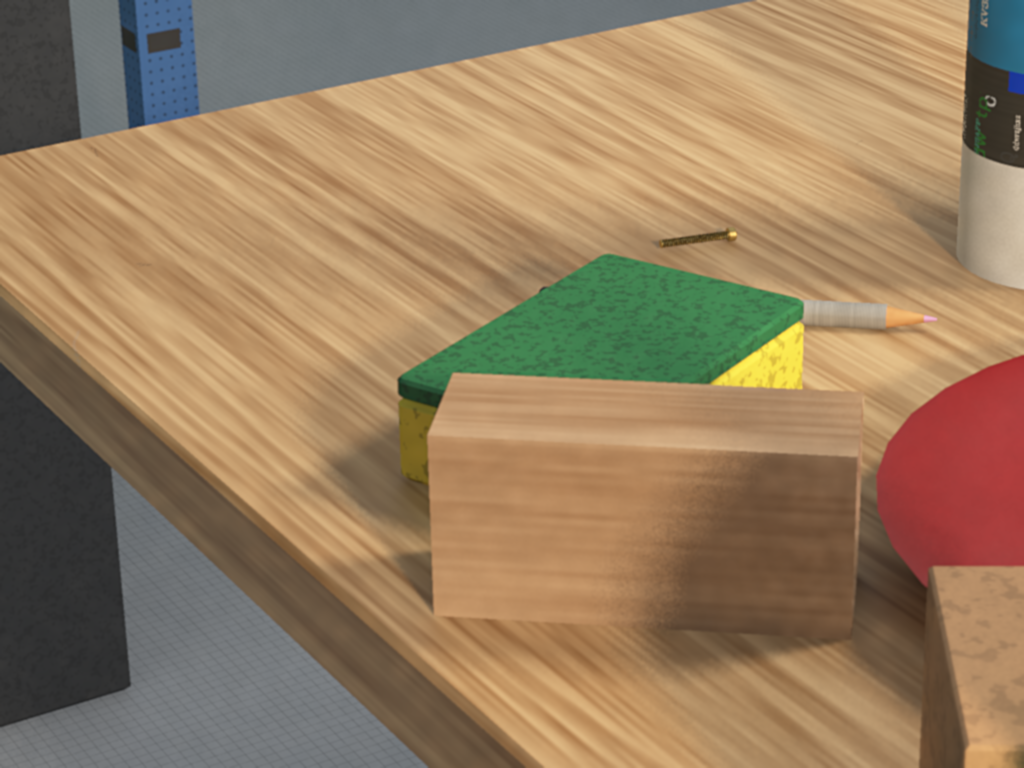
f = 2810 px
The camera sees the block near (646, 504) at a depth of 0.680 m.
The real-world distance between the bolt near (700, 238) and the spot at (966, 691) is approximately 0.404 m.
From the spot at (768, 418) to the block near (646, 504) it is 0.037 m.
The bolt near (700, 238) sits 0.918 m from the camera.
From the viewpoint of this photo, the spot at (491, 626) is 0.697 m away.
